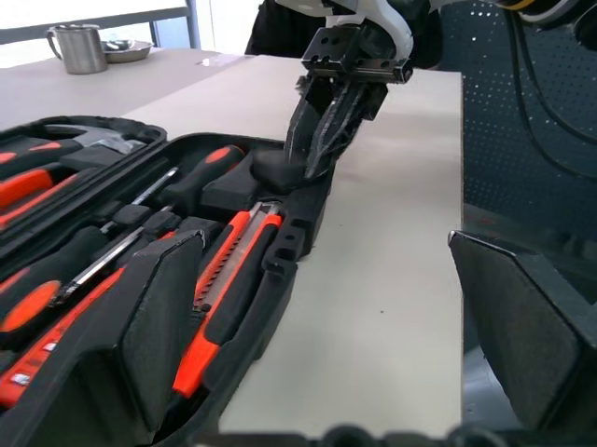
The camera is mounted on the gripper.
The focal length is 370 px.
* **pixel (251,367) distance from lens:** 16 cm
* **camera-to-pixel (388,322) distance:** 18 cm
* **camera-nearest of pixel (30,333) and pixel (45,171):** pixel (30,333)
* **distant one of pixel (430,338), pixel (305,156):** pixel (305,156)
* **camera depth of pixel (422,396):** 15 cm
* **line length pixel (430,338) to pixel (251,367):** 8 cm
